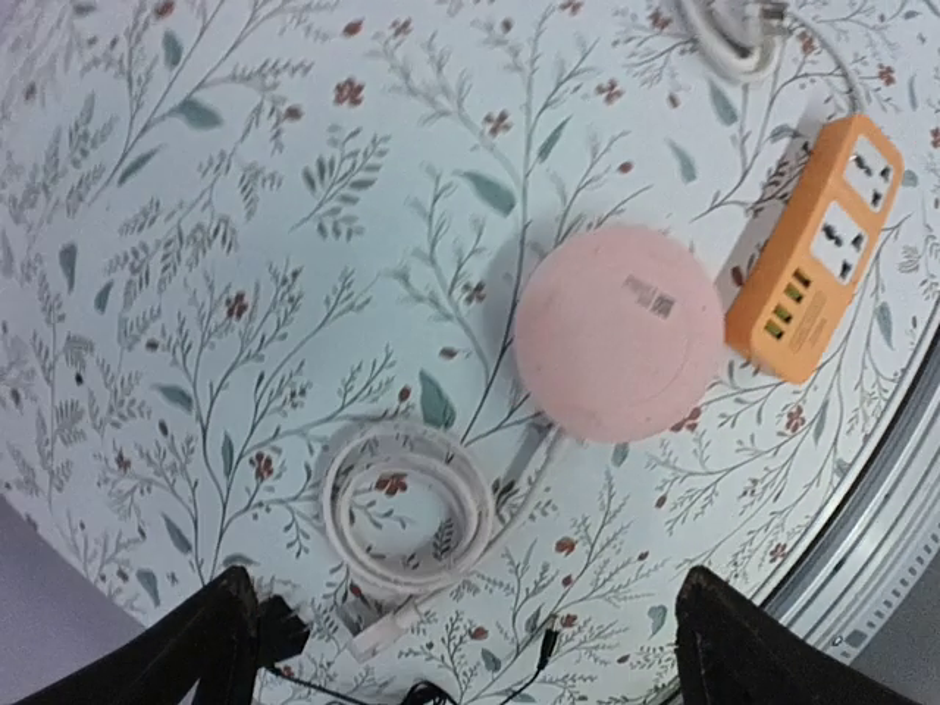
What about the plug at pixel (787,309), within 10 cm of the jaw tips?
no

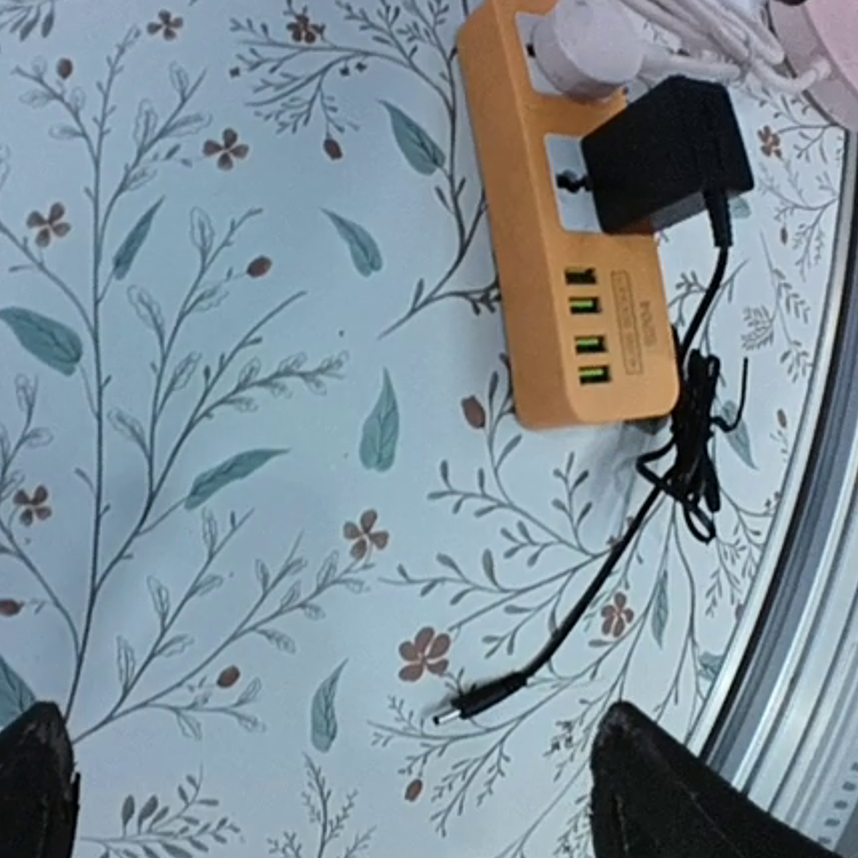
What about the black plug at pixel (668,155), within 9 cm of the jaw tips?
no

